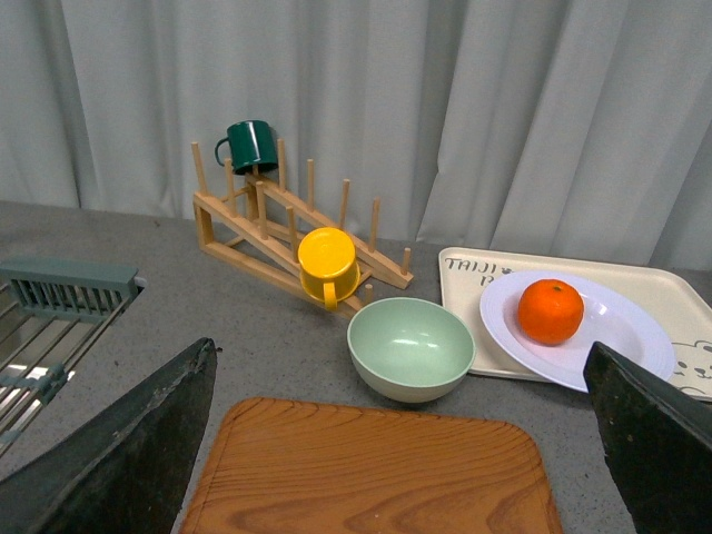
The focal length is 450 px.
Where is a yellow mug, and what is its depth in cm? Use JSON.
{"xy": [328, 261], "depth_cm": 51.2}
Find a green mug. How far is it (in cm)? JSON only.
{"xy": [250, 144], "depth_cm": 67.8}
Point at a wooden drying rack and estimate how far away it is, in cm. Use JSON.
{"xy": [278, 228], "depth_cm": 75.8}
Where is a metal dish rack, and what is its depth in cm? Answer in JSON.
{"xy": [51, 324], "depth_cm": 63.3}
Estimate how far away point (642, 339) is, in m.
0.560
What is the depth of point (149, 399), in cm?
7.6
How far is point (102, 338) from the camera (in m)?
0.533
